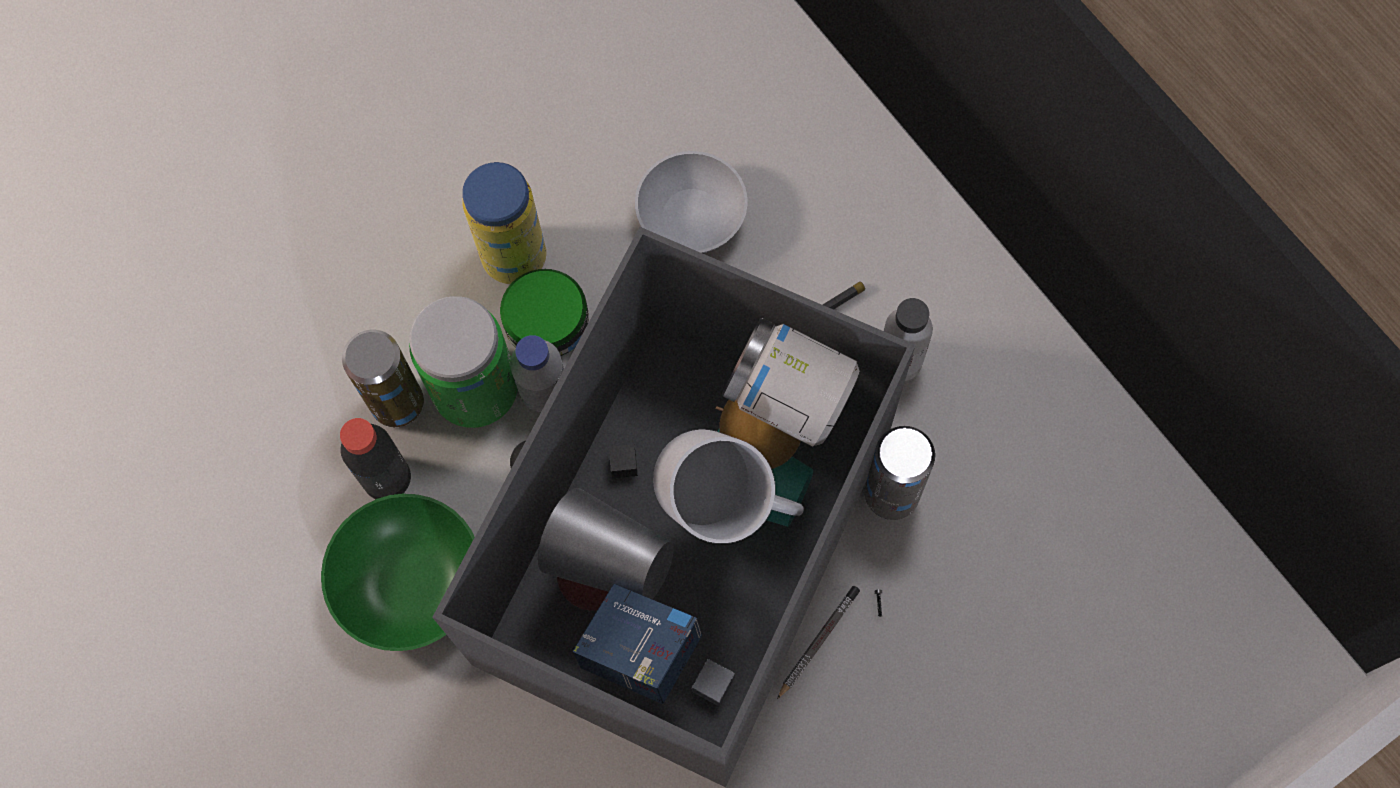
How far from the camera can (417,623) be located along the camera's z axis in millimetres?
1571

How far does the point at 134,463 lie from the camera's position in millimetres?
1634

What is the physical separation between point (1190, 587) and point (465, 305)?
722 millimetres

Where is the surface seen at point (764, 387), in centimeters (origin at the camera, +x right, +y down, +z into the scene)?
(5.4, -0.5, 141.0)

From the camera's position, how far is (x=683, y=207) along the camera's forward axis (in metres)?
1.709

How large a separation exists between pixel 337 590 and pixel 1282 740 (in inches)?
34.45

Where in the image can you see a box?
(638,643)

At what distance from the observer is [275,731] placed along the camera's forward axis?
5.075 ft

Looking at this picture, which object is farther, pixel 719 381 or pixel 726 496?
pixel 719 381

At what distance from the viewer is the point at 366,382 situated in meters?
1.517

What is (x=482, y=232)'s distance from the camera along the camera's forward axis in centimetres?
157.3

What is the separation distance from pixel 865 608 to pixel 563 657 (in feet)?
0.934

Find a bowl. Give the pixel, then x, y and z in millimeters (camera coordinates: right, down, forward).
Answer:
(692, 200), at (-8, -196, 1711)

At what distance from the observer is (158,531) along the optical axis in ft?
5.285

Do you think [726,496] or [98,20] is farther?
[98,20]

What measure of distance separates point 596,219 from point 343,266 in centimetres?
25.9

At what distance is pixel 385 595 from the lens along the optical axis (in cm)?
158.3

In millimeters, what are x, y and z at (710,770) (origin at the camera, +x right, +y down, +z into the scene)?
(9, 324, 1451)

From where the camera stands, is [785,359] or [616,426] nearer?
[785,359]
